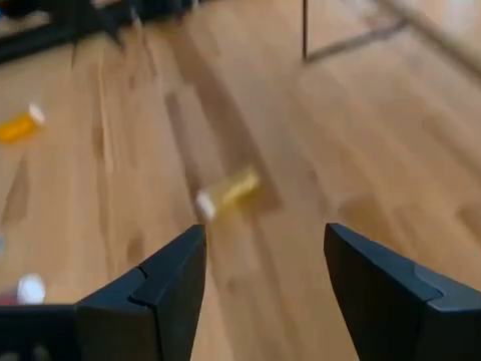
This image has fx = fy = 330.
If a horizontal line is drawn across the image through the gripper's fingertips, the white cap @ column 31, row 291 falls below it.
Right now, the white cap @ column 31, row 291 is 28 cm from the gripper tips.
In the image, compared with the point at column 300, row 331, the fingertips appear higher.
